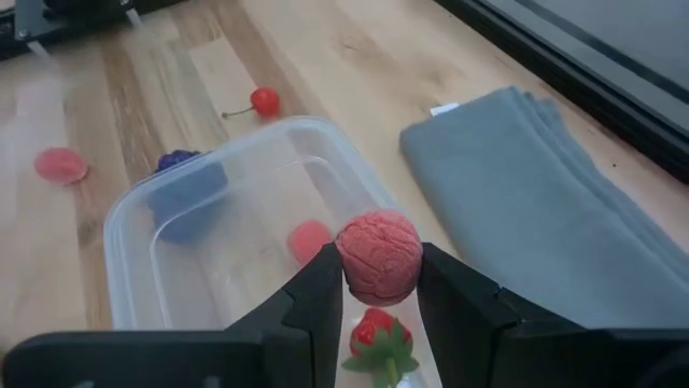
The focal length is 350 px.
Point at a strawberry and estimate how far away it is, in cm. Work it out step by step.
Pixel: (381, 344)
Edge pixels: (352, 331), (412, 370)
Size in the image = √((412 − 352)² + (370 − 331)²) = 72 px
True size ≈ 3.5 cm
Distance = focal length × true size / size in the image = 350 × 3.5 / 72 = 17.0 cm
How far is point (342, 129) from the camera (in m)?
0.299
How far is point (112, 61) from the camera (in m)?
0.376
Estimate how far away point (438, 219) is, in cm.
24.4
